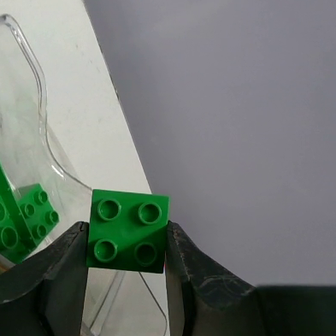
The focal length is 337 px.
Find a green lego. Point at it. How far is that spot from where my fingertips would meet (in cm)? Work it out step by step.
Where the fingertips would meet: at (126, 229), depth: about 14.9 cm
Green lego: at (127, 230), depth: about 13.5 cm
Forward = object depth - fingertip depth = 13.5 - 14.9 = -1.4 cm
Right of the fingertips: about 0.1 cm
Down from the fingertips: about -0.1 cm
Distance = sqrt(forward^2 + right^2 + down^2) = sqrt((-1.4)^2 + 0.1^2 + (-0.1)^2) = 1.4 cm
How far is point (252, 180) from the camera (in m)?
0.413
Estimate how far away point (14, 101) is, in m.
0.245
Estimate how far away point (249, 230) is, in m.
0.442
